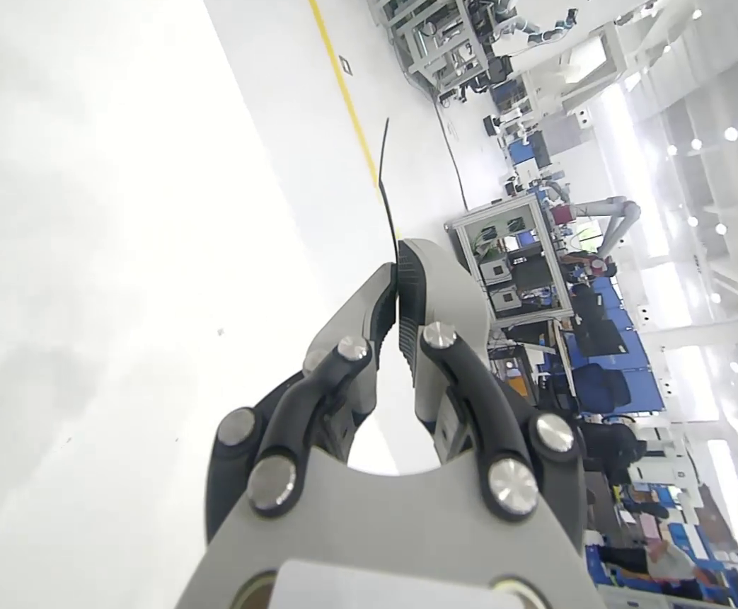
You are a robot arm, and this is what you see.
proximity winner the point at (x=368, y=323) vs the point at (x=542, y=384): point at (x=368, y=323)
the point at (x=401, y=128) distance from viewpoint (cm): 277
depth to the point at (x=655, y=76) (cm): 475
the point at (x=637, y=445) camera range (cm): 335
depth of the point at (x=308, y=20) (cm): 189
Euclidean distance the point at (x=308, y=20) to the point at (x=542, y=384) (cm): 376
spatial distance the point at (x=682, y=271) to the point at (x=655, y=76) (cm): 360
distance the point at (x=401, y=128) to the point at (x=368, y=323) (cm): 318
